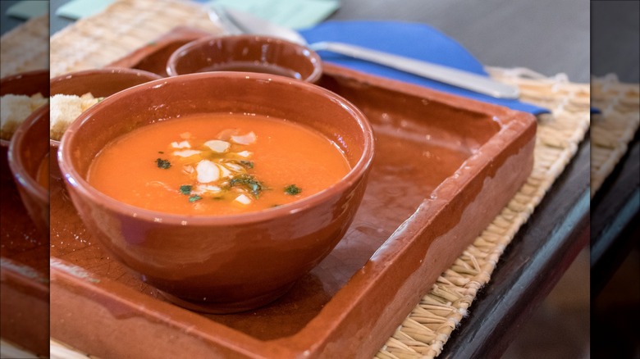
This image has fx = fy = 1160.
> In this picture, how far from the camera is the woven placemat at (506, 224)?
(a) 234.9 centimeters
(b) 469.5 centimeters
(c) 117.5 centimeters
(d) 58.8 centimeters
(d) 58.8 centimeters
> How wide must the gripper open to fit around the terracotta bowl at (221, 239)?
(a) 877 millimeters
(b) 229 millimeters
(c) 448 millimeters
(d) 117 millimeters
(d) 117 millimeters
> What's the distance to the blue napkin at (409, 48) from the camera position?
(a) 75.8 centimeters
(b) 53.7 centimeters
(a) 75.8 centimeters
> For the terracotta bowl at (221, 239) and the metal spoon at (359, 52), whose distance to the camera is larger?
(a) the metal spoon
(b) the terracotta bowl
(a) the metal spoon
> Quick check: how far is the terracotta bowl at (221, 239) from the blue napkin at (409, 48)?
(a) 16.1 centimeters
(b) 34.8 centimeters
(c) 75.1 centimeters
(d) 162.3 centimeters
(b) 34.8 centimeters
